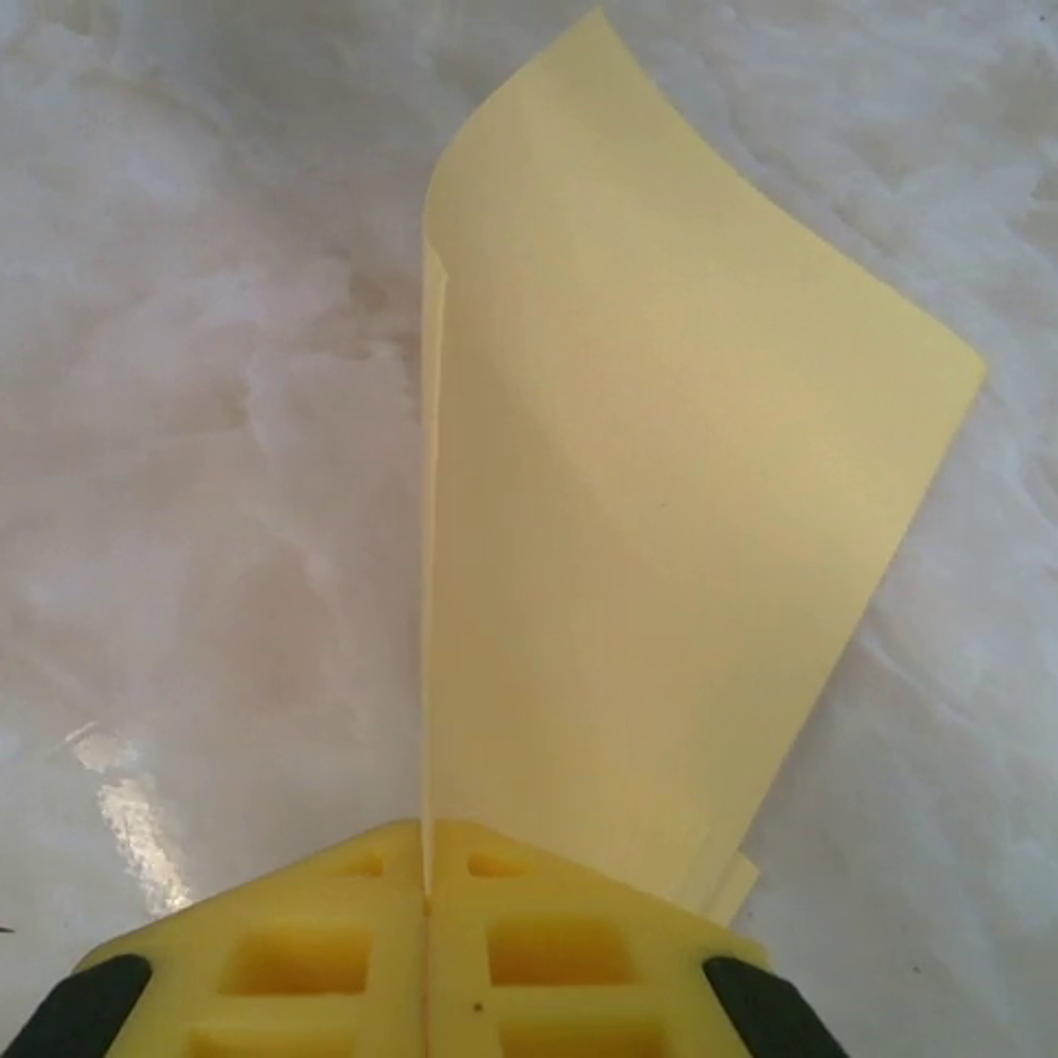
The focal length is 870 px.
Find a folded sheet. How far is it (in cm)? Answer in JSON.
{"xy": [649, 554], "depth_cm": 14.6}
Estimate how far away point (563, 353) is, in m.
0.164
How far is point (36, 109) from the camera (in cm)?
16.5
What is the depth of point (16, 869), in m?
0.104
